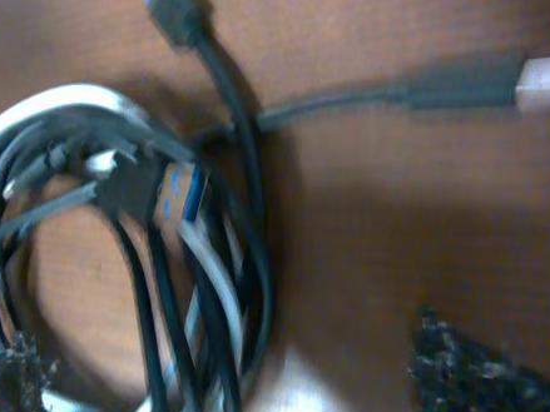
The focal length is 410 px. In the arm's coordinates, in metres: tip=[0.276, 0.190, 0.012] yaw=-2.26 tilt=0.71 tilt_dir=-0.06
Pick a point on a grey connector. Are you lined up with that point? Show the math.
Grey connector: at (545, 84)
Where the gripper would land if it went straight down: (231, 364)
Gap right in the image ≈ 0.071 m
Gap up in the image ≈ 0.065 m
Image right, in the arm's axes = (cos(yaw), sin(yaw)) = (cos(-2.26), sin(-2.26)) = (-0.636, -0.772)
Image up, in the arm's axes = (-sin(yaw), cos(yaw)) = (0.772, -0.636)
Move = gap right × image right + gap up × image up = 0.071 × (-0.636, -0.772) + 0.065 × (0.772, -0.636) = (0.005, -0.096) m
New position = tip + move = (0.276, 0.190) + (0.005, -0.096) = (0.281, 0.094) m
Distance to move = √(0.005² + (-0.096)²) = 0.096 m
Lined up (within 0.02 m)? 0.096 ≥ 0.02, so no
